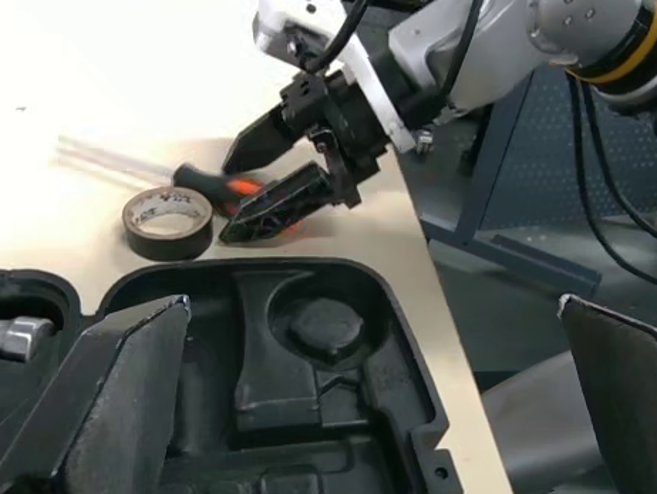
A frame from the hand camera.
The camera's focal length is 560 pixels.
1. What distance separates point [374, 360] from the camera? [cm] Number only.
25.1
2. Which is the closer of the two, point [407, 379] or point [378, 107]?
point [407, 379]
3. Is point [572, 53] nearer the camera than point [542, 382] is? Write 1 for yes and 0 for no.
1
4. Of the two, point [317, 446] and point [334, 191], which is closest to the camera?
point [317, 446]
